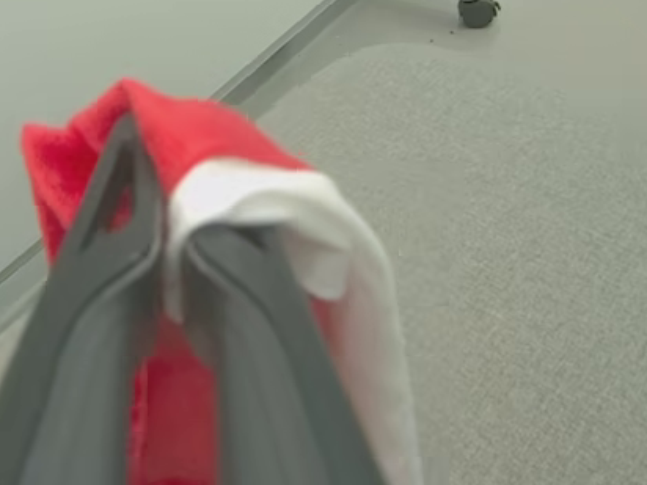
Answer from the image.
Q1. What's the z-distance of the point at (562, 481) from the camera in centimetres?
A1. About 39.6cm.

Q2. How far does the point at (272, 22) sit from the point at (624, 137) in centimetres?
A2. About 57.4cm.

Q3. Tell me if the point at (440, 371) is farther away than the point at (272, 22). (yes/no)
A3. No.

